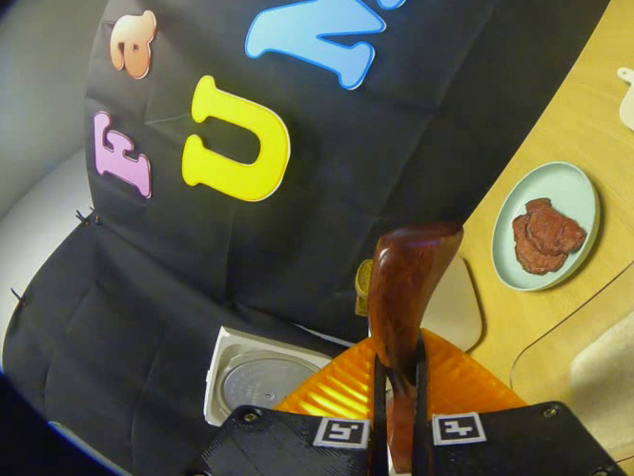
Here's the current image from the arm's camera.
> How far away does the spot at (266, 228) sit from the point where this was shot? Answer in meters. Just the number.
0.917
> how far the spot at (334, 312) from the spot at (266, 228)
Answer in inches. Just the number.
17.1
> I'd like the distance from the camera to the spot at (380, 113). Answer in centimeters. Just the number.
58.6
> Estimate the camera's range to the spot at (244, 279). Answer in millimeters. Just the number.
1126
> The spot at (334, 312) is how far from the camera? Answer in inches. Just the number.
43.0
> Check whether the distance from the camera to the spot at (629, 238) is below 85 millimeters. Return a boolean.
false
